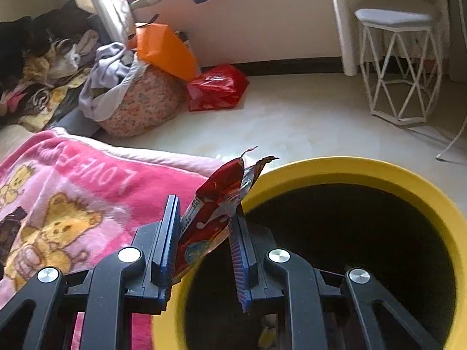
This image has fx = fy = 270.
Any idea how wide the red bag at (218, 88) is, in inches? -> I'd say 14.2 in.
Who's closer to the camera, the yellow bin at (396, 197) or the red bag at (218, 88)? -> The yellow bin is in front.
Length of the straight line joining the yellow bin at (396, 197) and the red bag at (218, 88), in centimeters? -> I'd say 130.6 cm.
